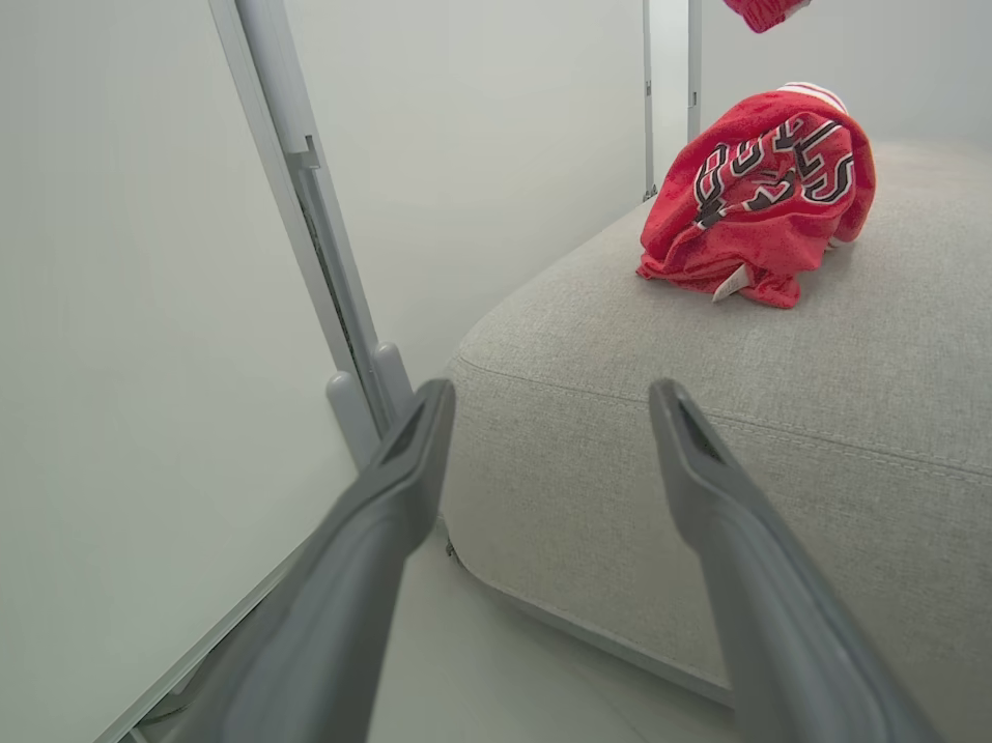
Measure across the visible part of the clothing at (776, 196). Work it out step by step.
True size ≈ 15.7 cm
Edge pixels: (674, 163), (862, 225)
Size in pixels = √((862 - 674)² + (225 - 163)²) = 198 px
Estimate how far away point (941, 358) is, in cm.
29.5
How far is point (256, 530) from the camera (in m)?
0.548
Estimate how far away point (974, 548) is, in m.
0.244
